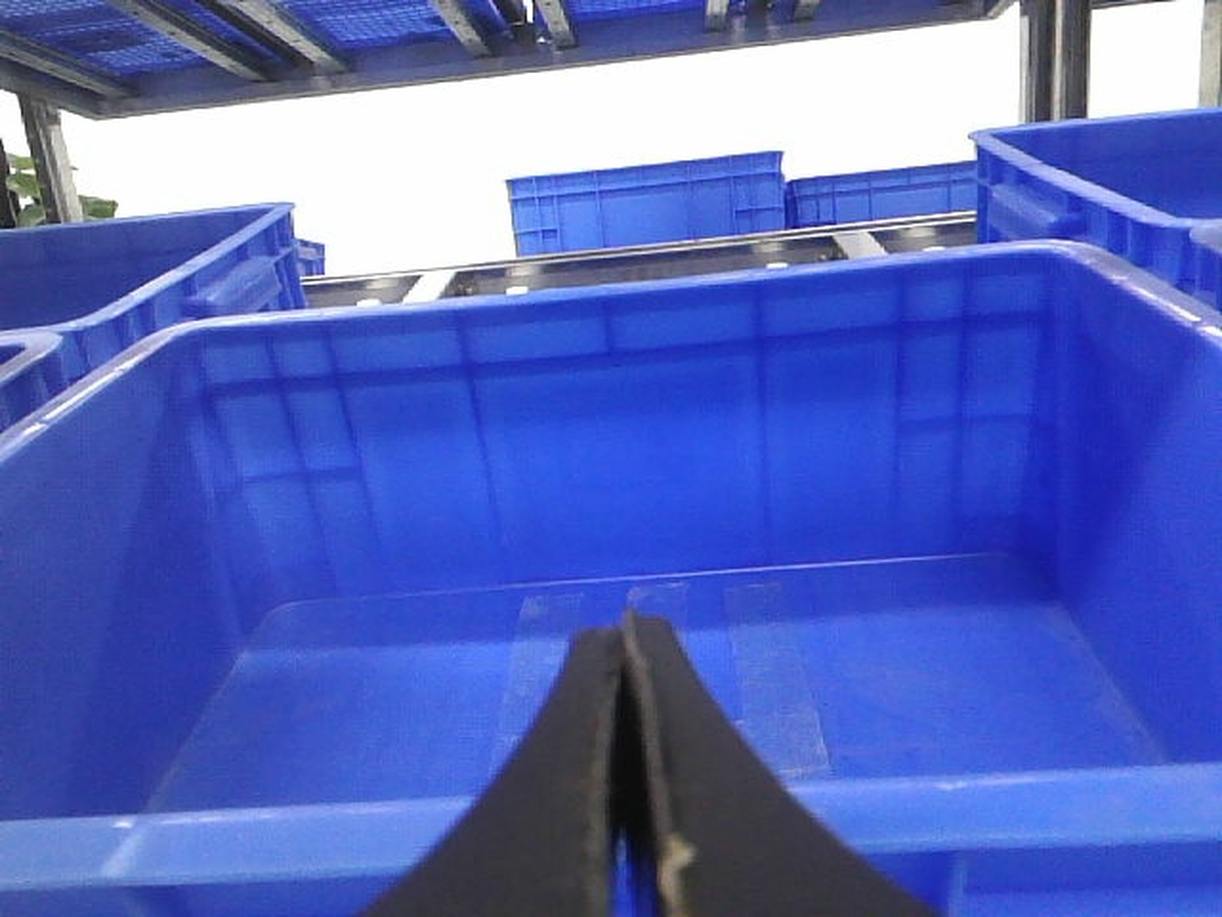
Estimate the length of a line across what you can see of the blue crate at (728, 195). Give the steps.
Actual size ≈ 43.1 cm
Edge pixels: (512, 218), (784, 190)
Size in the image = √((784 − 512)² + (218 − 190)²) = 273 px
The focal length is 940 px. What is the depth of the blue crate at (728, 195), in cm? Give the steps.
Distance from the camera = focal length × actual size ÷ size in the image = 940 × 43.1 ÷ 273 = 148.4 cm
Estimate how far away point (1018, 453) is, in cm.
45.6
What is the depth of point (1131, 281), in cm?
36.4
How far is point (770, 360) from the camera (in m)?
0.44
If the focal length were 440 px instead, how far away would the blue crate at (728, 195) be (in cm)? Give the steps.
Distance from the camera = focal length × actual size ÷ size in the image = 440 × 43.1 ÷ 273 = 69.5 cm
